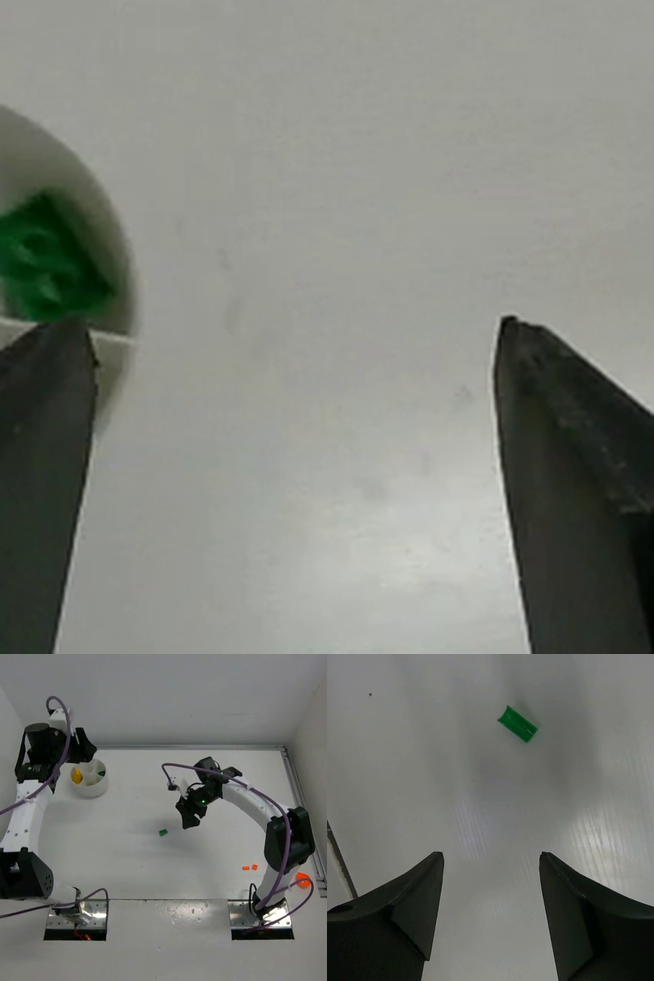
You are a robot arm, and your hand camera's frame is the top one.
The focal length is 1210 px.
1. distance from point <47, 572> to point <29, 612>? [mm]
8 mm
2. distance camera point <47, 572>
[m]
0.13 m
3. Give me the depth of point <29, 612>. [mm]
126 mm
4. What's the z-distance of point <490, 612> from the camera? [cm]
46 cm
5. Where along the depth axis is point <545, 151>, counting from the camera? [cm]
52 cm
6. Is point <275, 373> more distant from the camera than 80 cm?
no
